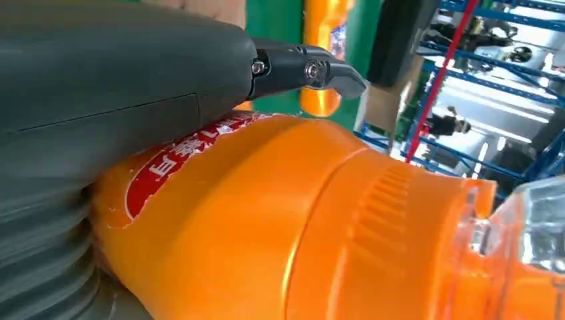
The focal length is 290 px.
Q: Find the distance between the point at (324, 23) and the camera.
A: 395 millimeters
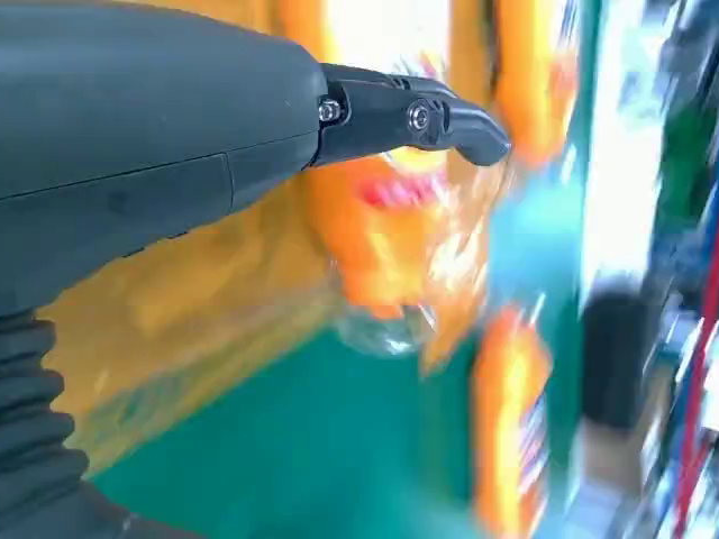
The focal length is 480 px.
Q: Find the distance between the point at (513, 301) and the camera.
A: 589 millimeters
